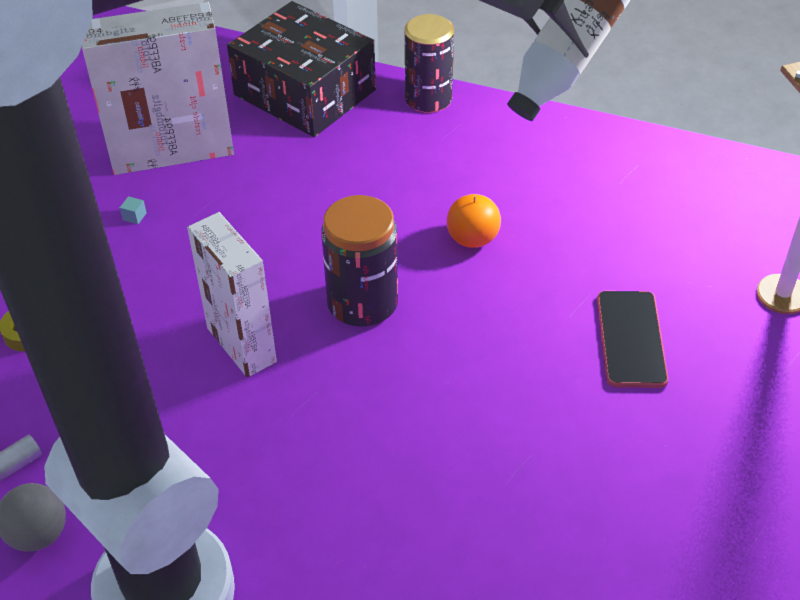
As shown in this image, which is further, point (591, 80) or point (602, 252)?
point (591, 80)

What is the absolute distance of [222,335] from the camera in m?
1.35

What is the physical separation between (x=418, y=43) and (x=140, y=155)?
0.39 meters

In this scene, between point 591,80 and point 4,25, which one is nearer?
point 4,25

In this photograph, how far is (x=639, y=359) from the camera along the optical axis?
1341mm

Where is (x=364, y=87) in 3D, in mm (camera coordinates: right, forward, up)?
(-49, 1659, 296)

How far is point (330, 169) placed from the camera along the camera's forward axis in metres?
1.57

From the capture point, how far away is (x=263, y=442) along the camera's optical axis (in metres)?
1.28

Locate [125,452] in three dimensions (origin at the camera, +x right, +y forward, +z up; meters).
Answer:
(-0.213, 0.923, -0.118)

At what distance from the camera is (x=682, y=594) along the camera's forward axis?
115.4 centimetres

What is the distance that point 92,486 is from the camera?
3.139 ft

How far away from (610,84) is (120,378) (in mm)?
2440

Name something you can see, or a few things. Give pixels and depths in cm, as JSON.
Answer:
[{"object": "ball", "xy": [31, 517], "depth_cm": 115.1}]

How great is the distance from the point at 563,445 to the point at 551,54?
0.42 metres

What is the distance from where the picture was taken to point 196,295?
142.6 cm

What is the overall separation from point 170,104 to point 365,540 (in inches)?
25.00

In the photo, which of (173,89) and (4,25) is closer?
(4,25)

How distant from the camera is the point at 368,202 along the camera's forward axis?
132.7cm
